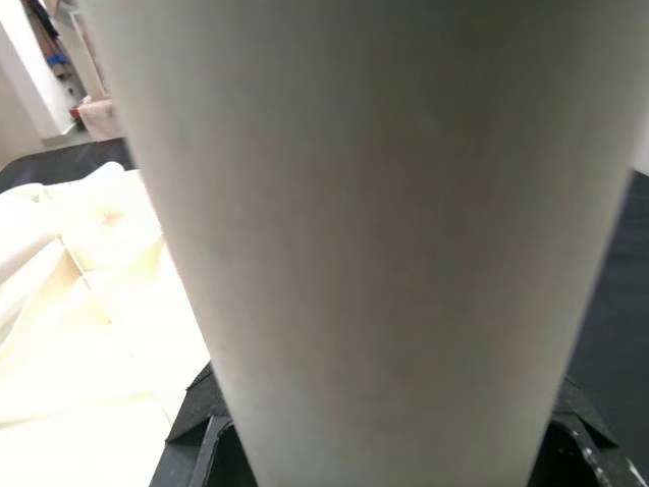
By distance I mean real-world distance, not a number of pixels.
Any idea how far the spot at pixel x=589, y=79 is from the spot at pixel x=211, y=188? Approx. 4.2 cm.
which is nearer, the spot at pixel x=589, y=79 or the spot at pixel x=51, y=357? The spot at pixel x=589, y=79.
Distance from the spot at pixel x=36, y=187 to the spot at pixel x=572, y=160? Approx. 54.6 cm.
